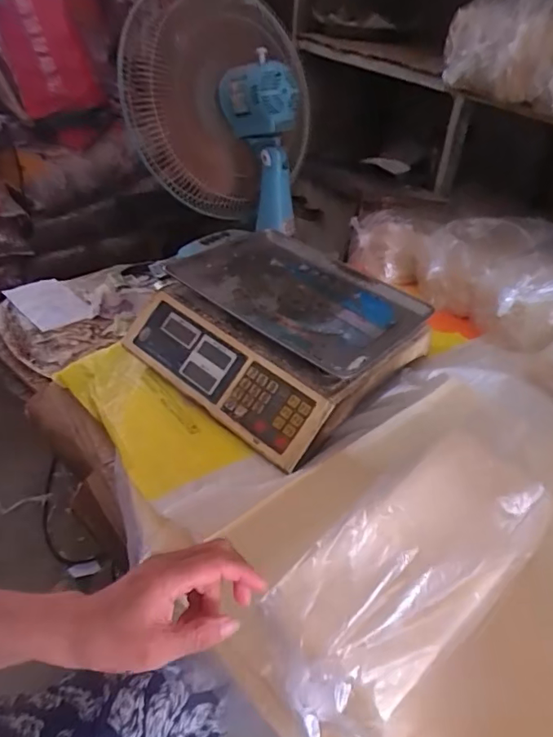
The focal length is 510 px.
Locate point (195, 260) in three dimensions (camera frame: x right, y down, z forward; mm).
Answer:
(-122, -163, 786)

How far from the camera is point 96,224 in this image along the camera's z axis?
1.778m

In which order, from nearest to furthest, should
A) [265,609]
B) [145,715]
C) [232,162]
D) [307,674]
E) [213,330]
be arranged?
[307,674]
[265,609]
[145,715]
[213,330]
[232,162]

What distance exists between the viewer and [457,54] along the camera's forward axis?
938 mm

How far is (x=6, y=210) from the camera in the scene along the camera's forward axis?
1558mm

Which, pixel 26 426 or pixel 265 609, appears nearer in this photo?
pixel 265 609

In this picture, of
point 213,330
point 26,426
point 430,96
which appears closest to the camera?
point 213,330

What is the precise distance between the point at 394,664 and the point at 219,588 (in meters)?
0.133

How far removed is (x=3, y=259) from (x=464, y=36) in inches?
54.86

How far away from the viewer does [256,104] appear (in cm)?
87.6

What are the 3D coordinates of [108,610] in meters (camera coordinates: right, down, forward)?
(-0.109, 0.158, 0.334)

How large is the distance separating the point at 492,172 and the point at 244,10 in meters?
0.719

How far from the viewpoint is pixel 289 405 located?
2.016ft

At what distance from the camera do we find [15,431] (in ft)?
4.255

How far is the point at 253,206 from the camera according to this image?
105.9 cm

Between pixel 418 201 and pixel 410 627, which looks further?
pixel 418 201

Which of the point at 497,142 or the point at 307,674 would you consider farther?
the point at 497,142

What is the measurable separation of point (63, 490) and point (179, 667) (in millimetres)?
741

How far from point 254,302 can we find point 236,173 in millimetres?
437

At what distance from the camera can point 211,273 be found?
0.743 m

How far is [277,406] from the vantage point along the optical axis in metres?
0.621

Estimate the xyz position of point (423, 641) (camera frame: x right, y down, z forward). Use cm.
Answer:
(10.3, 19.1, 34.5)

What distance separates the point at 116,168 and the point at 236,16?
0.887 m
